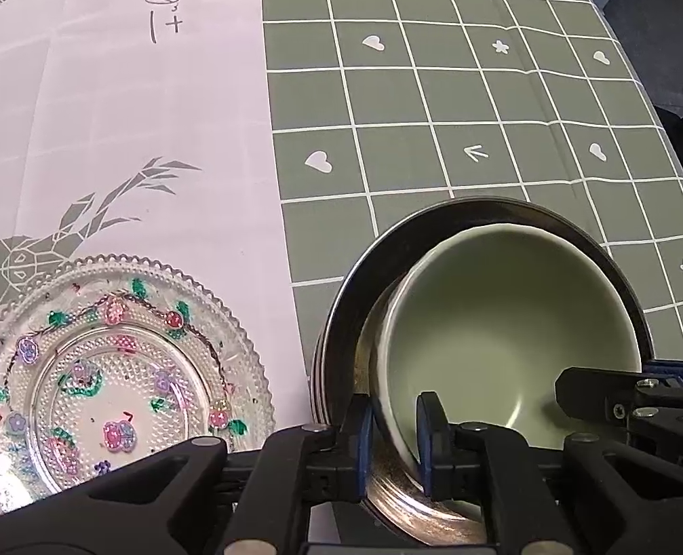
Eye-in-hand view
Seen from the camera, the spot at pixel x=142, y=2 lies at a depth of 12.2 in.
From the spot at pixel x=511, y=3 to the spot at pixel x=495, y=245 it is 12.1 in.
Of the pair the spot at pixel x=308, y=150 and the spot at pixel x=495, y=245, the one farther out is the spot at pixel x=308, y=150.
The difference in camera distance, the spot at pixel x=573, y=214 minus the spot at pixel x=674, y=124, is -19.8 in.
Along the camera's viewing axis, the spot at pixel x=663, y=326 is 11.0 in out.
